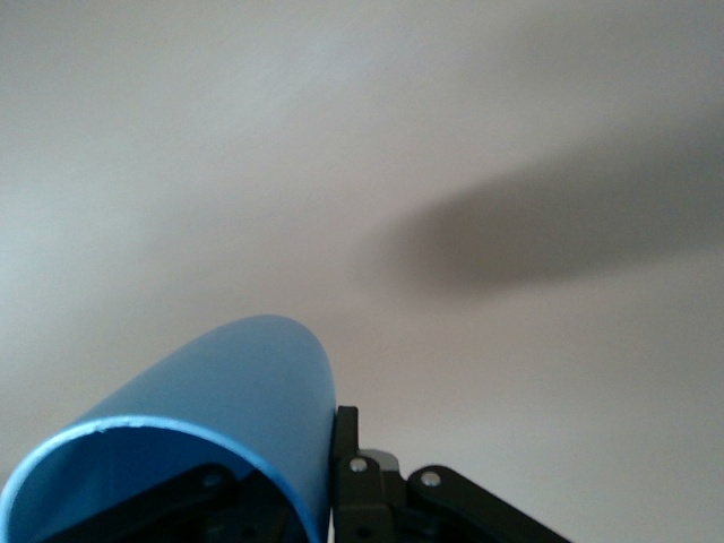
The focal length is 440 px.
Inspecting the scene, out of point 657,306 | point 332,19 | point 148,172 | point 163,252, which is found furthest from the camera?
point 163,252

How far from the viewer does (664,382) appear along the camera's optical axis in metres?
0.29

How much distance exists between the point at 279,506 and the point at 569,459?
1.070ft

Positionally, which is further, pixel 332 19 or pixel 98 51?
pixel 98 51

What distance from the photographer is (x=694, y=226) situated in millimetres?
245

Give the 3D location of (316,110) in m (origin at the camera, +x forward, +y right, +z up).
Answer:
(0.267, -0.030, 0.100)

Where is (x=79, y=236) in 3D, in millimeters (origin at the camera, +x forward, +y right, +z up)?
(365, -240, 31)

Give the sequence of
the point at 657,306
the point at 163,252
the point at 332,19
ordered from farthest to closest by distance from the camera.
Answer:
1. the point at 163,252
2. the point at 657,306
3. the point at 332,19

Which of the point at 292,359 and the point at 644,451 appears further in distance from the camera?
the point at 644,451

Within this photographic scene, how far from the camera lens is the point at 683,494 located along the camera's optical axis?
33.5 cm

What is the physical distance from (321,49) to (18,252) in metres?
0.34

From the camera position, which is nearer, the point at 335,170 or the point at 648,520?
the point at 335,170

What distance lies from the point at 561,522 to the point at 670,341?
205mm

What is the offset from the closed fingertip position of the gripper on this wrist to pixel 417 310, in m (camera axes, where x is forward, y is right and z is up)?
(0.153, 0.049, 0.033)

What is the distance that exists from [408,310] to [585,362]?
0.13 m

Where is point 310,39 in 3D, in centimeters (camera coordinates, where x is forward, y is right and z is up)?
(24.9, -3.1, 13.4)

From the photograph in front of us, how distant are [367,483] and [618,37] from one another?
234mm

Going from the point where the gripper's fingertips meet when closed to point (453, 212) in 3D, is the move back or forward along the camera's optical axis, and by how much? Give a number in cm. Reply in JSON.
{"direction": "forward", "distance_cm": 11.2}

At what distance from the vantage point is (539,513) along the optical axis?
0.38m

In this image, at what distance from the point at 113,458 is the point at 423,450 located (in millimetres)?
292

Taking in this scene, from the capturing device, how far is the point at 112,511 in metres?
0.10

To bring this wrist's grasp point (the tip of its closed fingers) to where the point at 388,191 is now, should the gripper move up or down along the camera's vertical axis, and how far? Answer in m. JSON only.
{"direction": "up", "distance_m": 0.112}

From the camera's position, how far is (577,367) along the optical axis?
1.002 feet

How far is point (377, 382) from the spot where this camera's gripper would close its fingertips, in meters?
0.20

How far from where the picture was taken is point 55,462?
0.12 m

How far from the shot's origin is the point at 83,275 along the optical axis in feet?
1.26

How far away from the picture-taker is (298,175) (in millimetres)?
290
